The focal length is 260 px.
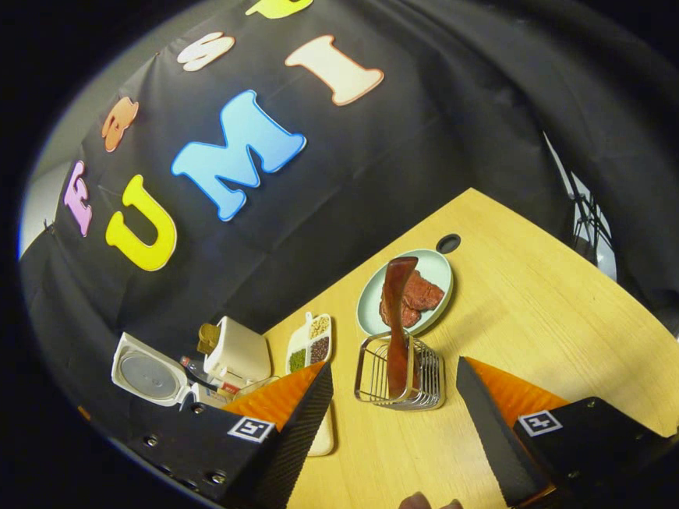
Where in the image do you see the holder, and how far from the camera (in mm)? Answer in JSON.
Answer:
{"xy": [433, 383], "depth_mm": 241}

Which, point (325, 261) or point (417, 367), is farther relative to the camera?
point (325, 261)

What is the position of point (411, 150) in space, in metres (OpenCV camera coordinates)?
(0.177, -0.315, 0.591)

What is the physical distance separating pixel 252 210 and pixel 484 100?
71.9 cm

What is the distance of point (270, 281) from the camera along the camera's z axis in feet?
2.565

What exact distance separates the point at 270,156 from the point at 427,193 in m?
0.456

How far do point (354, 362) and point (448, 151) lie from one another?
624 mm

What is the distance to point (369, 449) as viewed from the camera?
0.256m

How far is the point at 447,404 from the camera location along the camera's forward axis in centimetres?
23.9

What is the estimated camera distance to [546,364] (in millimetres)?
181

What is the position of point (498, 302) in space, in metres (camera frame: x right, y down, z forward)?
(0.220, 0.076, 0.292)

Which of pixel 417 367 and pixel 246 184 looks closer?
pixel 417 367

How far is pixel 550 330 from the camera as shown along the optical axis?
0.670 feet

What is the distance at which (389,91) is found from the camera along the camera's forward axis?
51.8 cm

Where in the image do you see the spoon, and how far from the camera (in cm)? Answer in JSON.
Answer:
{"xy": [398, 318], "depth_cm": 22.7}

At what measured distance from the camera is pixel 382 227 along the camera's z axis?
0.703m

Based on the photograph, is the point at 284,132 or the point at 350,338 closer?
the point at 350,338

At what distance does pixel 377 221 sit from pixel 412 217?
0.332ft

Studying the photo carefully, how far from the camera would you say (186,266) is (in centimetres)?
74.4
